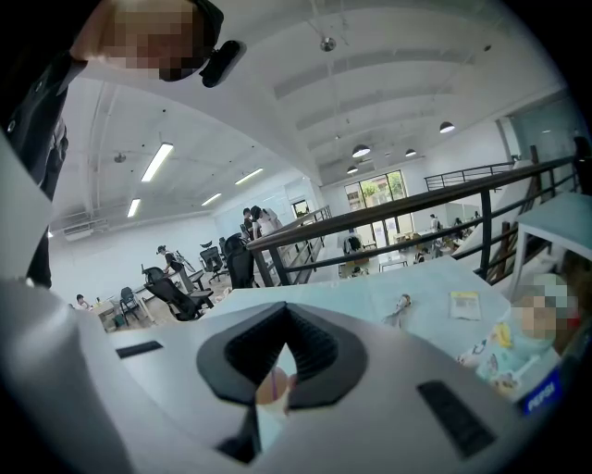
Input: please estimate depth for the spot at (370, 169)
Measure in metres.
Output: 5.68 m
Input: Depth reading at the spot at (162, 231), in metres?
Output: 4.32 m
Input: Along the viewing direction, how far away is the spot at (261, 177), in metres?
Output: 5.29 m
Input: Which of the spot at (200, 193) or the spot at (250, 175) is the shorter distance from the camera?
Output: the spot at (250, 175)
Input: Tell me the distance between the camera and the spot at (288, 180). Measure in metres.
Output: 5.11 m
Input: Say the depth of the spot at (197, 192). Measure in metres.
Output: 5.27 m
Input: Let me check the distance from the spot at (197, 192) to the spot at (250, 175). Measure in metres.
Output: 2.83 m
